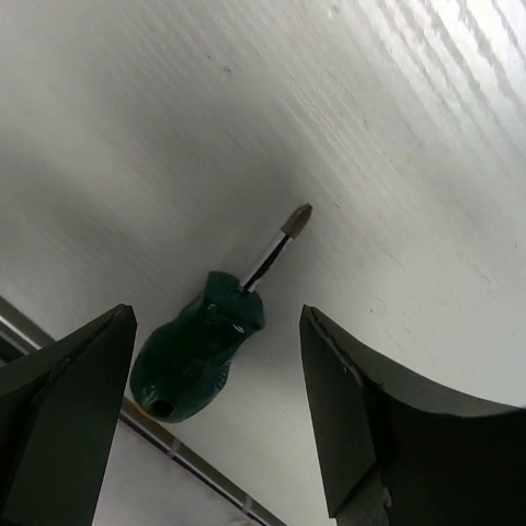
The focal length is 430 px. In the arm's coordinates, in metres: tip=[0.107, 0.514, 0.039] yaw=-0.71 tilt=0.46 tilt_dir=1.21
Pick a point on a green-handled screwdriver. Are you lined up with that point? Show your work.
Green-handled screwdriver: pixel (184, 358)
Where the gripper would land: (216, 317)
Offset right in the picture: about -0.010 m
Offset up in the picture: about -0.013 m
Picture right, in the arm's axes = (cos(yaw), sin(yaw)) = (cos(-0.71), sin(-0.71)) = (0.758, -0.652)
Picture up, in the arm's axes = (-sin(yaw), cos(yaw)) = (0.652, 0.758)
Move = offset right * picture right + offset up * picture up = -0.010 * (0.758, -0.652) + (-0.013) * (0.652, 0.758) = (-0.016, -0.003) m
Goal = tip + move = (0.107, 0.514) + (-0.016, -0.003) = (0.091, 0.511) m
Length of the move = sqrt((-0.016)^2 + (-0.003)^2) = 0.016 m
Lined up (within 0.02 m)? 0.016 < 0.02, so yes
